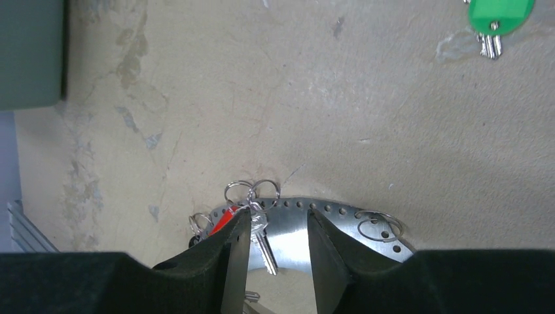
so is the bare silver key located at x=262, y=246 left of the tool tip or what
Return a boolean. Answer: true
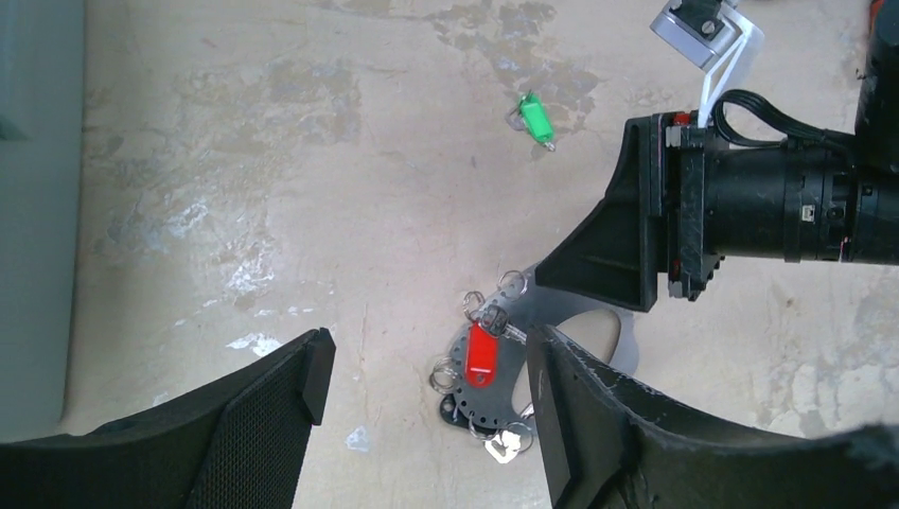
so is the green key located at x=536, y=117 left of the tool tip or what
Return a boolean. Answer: false
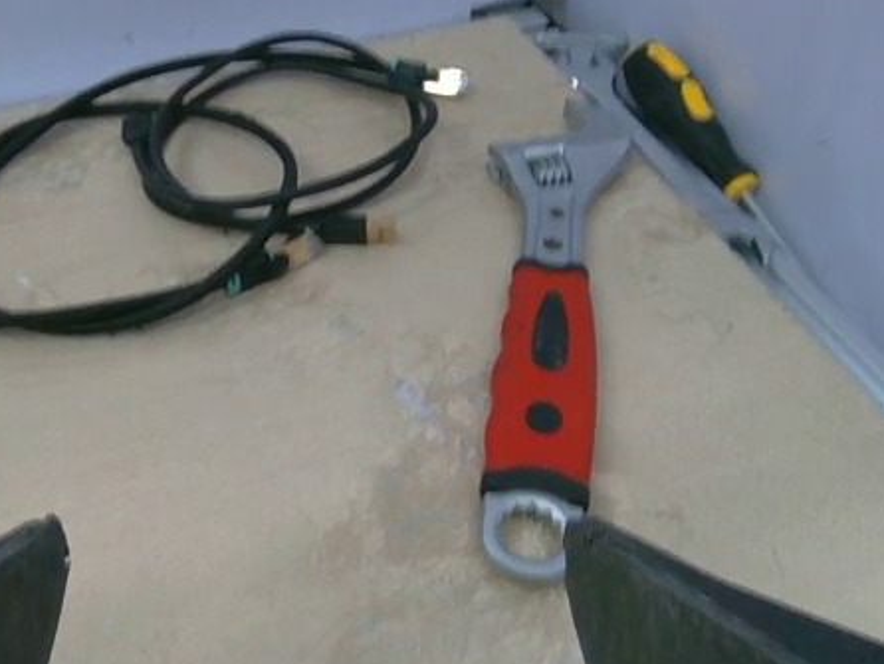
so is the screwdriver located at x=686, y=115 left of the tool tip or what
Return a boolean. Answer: false
